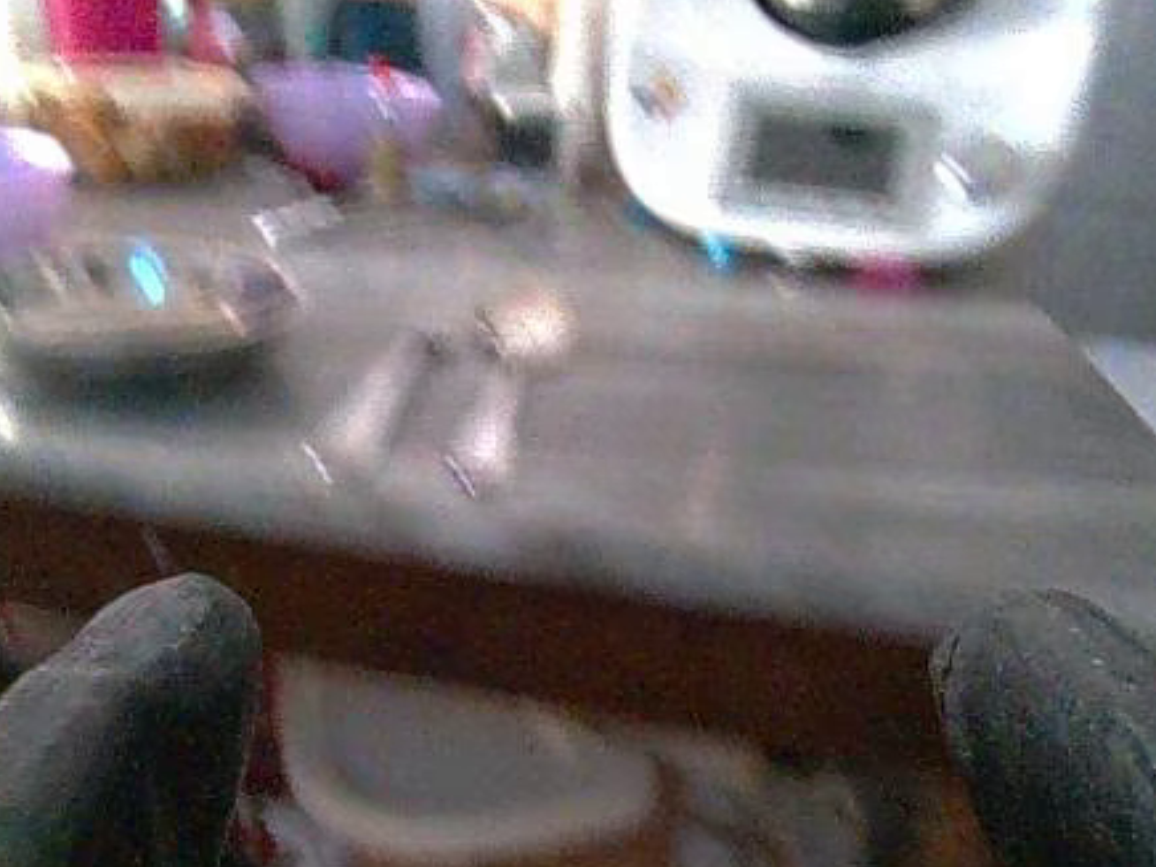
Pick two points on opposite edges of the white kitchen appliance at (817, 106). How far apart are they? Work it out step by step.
True size ≈ 27.6 cm
Edge pixels: (608, 106), (1083, 106)
Size in pixels = 1083 − 608 = 475 px
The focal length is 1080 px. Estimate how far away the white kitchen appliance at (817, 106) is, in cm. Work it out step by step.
Depth = focal length × true size / size in pixels = 1080 × 27.6 / 475 = 62.8 cm
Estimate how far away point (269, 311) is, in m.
0.444
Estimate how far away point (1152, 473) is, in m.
0.401
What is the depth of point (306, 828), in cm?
84.5
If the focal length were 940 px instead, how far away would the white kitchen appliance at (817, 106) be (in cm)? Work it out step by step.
Depth = focal length × true size / size in pixels = 940 × 27.6 / 475 = 54.6 cm
